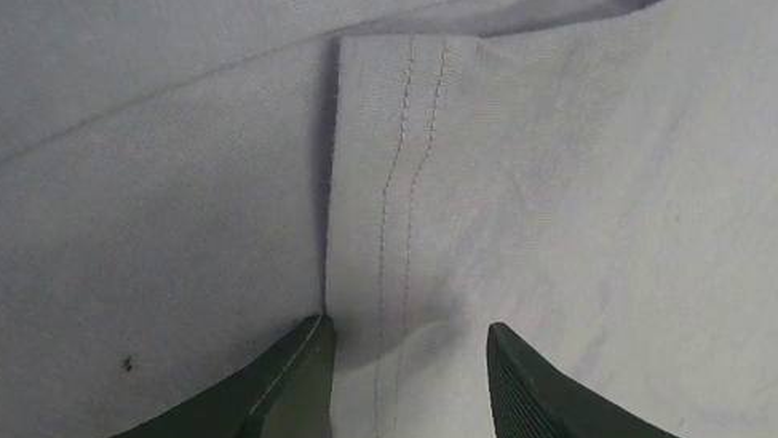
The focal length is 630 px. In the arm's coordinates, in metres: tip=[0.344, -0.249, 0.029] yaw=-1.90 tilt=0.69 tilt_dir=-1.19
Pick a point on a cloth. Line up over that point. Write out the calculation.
Cloth: pixel (435, 103)
Going straight down, the gripper lands at: (386, 316)
Gap right in the image ≈ 0.011 m
Gap up in the image ≈ 0.051 m
Image right, in the arm's axes = (cos(yaw), sin(yaw)) = (cos(-1.90), sin(-1.90)) = (-0.323, -0.946)
Image up, in the arm's axes = (-sin(yaw), cos(yaw)) = (0.946, -0.323)
Move = gap right · image right + gap up · image up = 0.011 · (-0.323, -0.946) + 0.051 · (0.946, -0.323) = (0.045, -0.027) m
Goal = tip + move = (0.344, -0.249) + (0.045, -0.027) = (0.389, -0.276) m
Length of the move = √(0.045² + (-0.027)²) = 0.052 m
Lined up already (within 0.02 m)? 0.052 ≥ 0.02, so no
